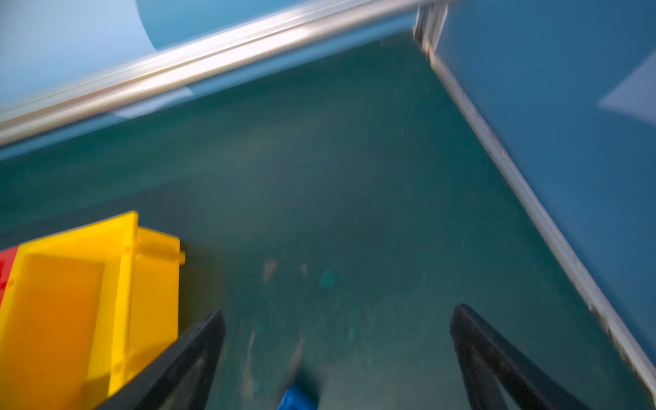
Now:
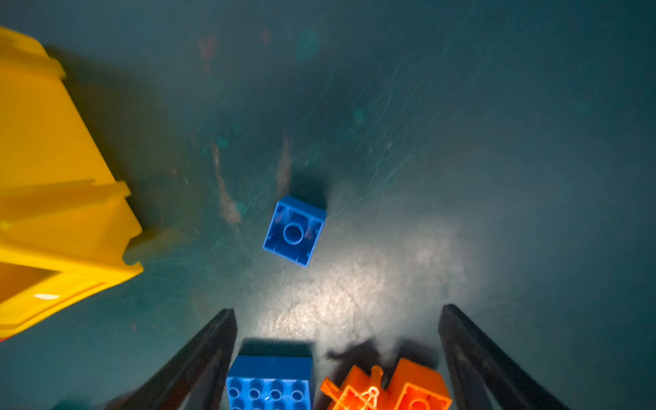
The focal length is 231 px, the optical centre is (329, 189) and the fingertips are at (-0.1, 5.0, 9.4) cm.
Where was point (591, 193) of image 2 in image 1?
out of view
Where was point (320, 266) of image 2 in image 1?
out of view
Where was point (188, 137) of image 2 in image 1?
[239, 318]
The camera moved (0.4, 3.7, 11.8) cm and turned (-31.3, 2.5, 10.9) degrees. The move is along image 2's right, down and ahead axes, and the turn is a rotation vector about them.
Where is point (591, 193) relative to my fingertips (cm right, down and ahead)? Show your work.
Same point in image 1: out of view, so can't triangulate
Depth by eye ≈ 14.8 cm
Right of the camera = (x − centre x) × depth / focal length = (591 − 329) × 14.8 / 231 = 16.8 cm
Down from the camera = (y − centre y) × depth / focal length = (193 − 189) × 14.8 / 231 = 0.3 cm
Offset = (right, down, depth) − fingertips = (16.8, 0.3, 14.8) − (-0.1, 5.0, 9.4) = (16.9, -4.7, 5.4) cm
Between the fingers? no
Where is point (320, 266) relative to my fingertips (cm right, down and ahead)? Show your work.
Same point in image 1: out of view, so can't triangulate
Depth by eye ≈ 17.2 cm
Right of the camera ≈ -0.6 cm
Down from the camera ≈ 5.4 cm
Offset = (right, down, depth) − fingertips = (-0.6, 5.4, 17.2) − (-0.1, 5.0, 9.4) = (-0.5, 0.4, 7.8) cm
Between the fingers? no
